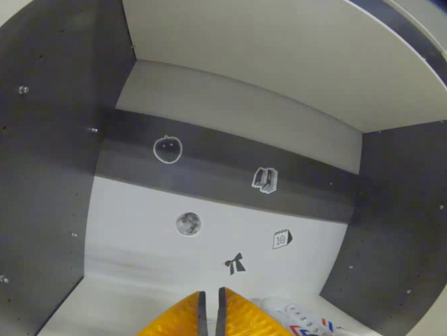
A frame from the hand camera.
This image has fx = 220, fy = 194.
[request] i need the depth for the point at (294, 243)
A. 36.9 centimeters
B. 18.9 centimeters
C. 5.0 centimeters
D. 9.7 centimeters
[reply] A.
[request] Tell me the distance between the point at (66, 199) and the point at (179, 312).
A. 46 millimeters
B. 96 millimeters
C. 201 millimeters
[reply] C.
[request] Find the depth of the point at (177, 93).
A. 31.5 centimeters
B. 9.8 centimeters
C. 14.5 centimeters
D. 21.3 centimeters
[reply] A.
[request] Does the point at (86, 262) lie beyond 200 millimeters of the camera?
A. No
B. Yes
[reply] B.
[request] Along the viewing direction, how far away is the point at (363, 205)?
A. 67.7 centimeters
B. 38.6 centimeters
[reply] B.
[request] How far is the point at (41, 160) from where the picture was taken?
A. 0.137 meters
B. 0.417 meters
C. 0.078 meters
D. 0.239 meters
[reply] A.
